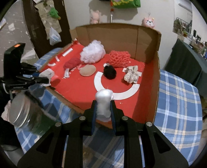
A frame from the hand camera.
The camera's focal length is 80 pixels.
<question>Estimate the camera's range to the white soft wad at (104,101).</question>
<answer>0.113 metres, roughly.</answer>
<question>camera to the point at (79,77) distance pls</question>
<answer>0.256 metres or so.</answer>
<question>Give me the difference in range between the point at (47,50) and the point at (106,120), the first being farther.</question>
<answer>Approximately 0.928 metres.</answer>
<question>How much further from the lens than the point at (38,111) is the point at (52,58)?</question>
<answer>Approximately 0.165 metres.</answer>
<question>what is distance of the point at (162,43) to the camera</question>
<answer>0.748 metres or so.</answer>
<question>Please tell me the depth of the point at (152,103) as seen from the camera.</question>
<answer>I'd estimate 0.119 metres.</answer>
